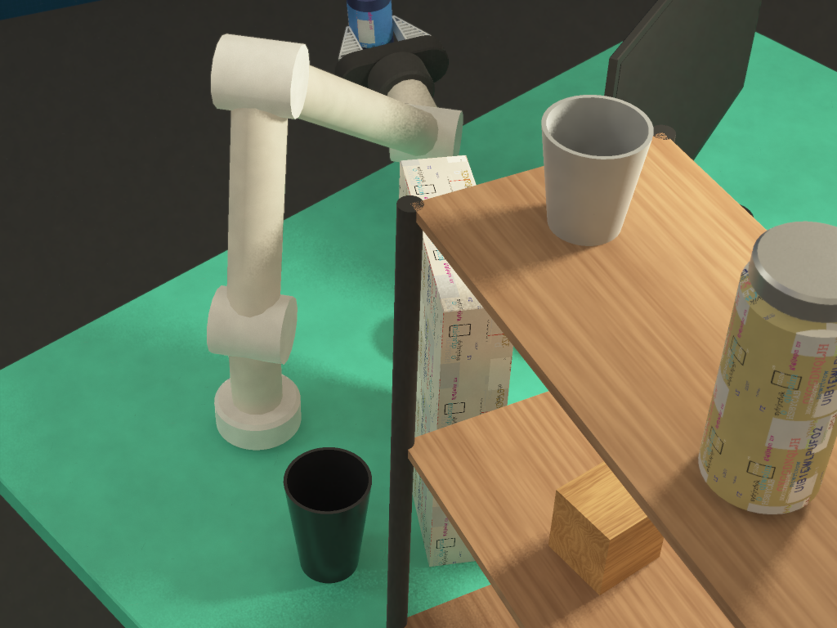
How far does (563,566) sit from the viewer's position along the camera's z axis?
101.7 cm

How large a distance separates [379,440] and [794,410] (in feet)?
2.497

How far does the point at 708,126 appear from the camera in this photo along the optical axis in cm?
167.0

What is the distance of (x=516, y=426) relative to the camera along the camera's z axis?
1.117 meters

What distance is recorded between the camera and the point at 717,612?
39.04 inches

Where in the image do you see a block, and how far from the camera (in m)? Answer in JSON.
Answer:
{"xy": [602, 530], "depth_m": 0.965}

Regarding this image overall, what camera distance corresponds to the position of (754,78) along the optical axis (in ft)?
6.342

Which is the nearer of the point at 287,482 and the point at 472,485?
the point at 472,485

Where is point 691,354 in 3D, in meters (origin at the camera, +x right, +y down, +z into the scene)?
(0.160, 0.024, 0.849)

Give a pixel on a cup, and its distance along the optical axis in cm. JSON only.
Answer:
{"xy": [328, 490], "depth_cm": 129.4}

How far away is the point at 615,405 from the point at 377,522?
0.570 metres

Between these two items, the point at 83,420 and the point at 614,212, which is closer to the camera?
the point at 614,212

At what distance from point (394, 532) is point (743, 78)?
86.4cm

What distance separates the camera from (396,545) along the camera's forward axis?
1.172 metres

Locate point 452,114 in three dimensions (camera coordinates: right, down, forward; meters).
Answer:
(0.037, -0.215, 1.557)

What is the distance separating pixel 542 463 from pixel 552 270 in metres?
0.234

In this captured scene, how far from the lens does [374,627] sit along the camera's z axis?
4.133ft

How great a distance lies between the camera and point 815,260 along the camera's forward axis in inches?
26.68

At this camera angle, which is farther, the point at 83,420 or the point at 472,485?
the point at 83,420
